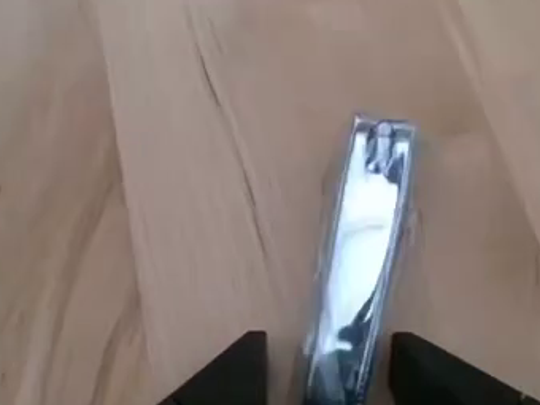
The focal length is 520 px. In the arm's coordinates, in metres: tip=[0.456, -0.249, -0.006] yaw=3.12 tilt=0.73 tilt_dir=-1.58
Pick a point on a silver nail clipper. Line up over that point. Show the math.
Silver nail clipper: at (370, 208)
Going straight down, the gripper lands at: (332, 359)
Offset right in the picture ≈ 0.006 m
Offset up in the picture ≈ 0.025 m
Picture right, in the arm's axes = (cos(yaw), sin(yaw)) = (cos(3.12), sin(3.12)) = (-1.000, 0.022)
Picture up, in the arm's axes = (-sin(yaw), cos(yaw)) = (-0.022, -1.000)
Move = offset right × picture right + offset up × picture up = 0.006 × (-1.000, 0.022) + 0.025 × (-0.022, -1.000) = (-0.007, -0.025) m
Goal = tip + move = (0.456, -0.249) + (-0.007, -0.025) = (0.449, -0.274) m
Distance to move = √((-0.007)² + (-0.025)²) = 0.026 m
Lined up already (within 0.02 m)? 0.026 ≥ 0.02, so no
